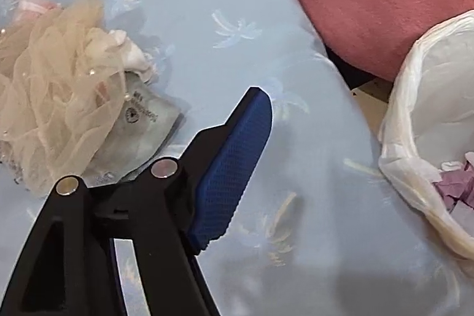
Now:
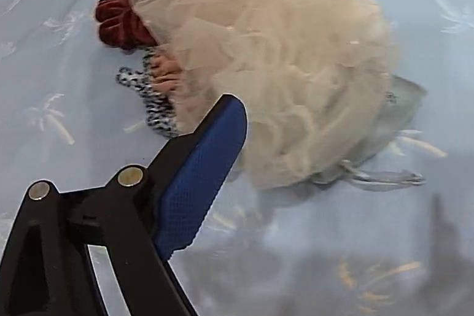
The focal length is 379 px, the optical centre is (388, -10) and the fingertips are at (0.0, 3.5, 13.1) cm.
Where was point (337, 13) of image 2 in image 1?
[81, 50]
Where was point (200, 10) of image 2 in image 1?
out of view
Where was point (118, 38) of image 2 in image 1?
out of view
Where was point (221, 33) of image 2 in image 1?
out of view
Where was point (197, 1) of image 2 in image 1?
out of view
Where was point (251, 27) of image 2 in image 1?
[18, 74]
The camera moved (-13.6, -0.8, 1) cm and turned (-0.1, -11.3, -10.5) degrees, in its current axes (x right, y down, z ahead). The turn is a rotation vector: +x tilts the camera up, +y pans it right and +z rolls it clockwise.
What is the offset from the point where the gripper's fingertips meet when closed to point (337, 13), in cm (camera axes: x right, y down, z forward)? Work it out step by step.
Same point in image 1: (81, 50)
Lens distortion: too large to triangulate
Depth by eye ≈ 21.0 cm
Right of the camera = (x − centre x) × depth / focal length = (337 − 388) × 21.0 / 379 = -2.8 cm
Down from the camera = (y − centre y) × depth / focal length = (13 − (-10)) × 21.0 / 379 = 1.3 cm
From the fingertips = (right, down, depth) − fingertips = (-2.8, 1.3, 21.0) − (0.0, 3.5, 13.1) = (-2.8, -2.2, 7.9) cm
Between the fingers? no
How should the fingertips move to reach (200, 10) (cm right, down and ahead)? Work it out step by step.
Same point in image 1: out of view, so can't triangulate
Depth by eye ≈ 18.6 cm
Right of the camera ≈ -10.2 cm
Down from the camera ≈ 1.1 cm
From the fingertips = (right, down, depth) − fingertips = (-10.2, 1.1, 18.6) − (0.0, 3.5, 13.1) = (-10.2, -2.4, 5.5) cm
Between the fingers? no
